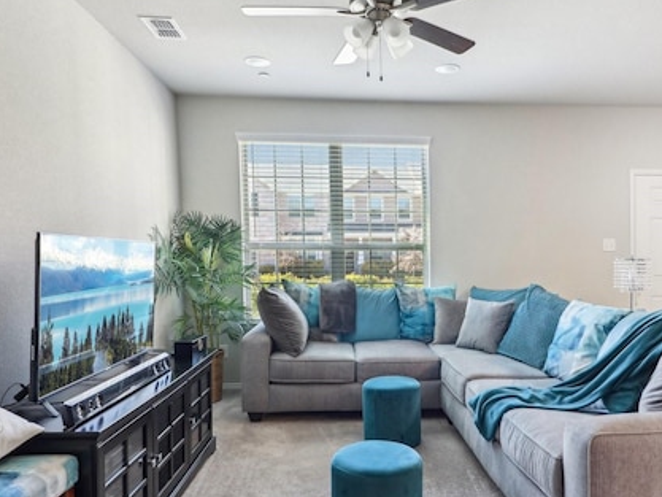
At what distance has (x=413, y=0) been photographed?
7.13 ft

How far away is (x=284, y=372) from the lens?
3641mm

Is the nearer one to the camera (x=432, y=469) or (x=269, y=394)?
(x=432, y=469)

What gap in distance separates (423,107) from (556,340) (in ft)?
8.94

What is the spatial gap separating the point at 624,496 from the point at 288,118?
4075 millimetres

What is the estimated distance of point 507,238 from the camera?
4.69m

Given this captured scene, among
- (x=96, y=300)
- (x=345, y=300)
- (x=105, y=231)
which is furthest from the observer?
(x=345, y=300)

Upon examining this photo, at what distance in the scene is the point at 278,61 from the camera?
376 cm

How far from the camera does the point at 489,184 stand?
186 inches

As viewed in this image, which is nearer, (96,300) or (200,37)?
(96,300)

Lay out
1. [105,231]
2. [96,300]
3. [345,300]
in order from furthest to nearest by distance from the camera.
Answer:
[345,300] → [105,231] → [96,300]

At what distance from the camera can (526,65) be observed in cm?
370

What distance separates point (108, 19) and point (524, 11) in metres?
2.51

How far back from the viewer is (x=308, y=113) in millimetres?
4720

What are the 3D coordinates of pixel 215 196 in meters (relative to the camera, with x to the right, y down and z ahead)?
(-1.05, -0.48, 4.74)

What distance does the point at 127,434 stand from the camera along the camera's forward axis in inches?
80.2

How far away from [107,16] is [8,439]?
2.53 m

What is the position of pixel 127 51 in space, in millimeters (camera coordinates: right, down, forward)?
(-1393, -1366, 3675)

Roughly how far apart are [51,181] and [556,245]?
4183 millimetres

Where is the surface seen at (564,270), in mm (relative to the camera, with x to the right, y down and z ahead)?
(2355, 224, 4683)

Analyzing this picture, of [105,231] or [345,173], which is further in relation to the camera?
[345,173]

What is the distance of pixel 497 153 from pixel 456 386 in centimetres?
262

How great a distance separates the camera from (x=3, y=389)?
7.70ft
